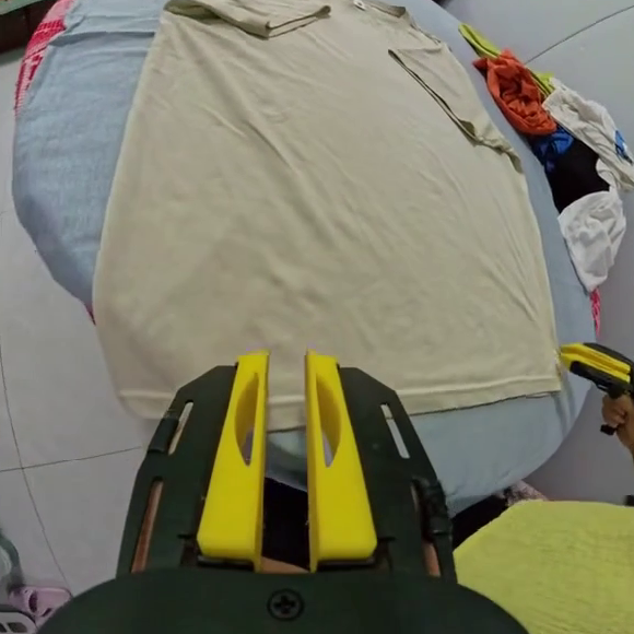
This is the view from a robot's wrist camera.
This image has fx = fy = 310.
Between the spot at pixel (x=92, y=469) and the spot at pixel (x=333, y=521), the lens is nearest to the spot at pixel (x=333, y=521).
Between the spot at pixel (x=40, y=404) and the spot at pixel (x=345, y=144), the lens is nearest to the spot at pixel (x=345, y=144).
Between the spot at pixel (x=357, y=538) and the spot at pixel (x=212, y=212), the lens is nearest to the spot at pixel (x=357, y=538).
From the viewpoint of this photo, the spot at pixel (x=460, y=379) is 33.8 centimetres away.
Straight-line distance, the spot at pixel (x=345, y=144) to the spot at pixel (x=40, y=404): 116.1 centimetres.
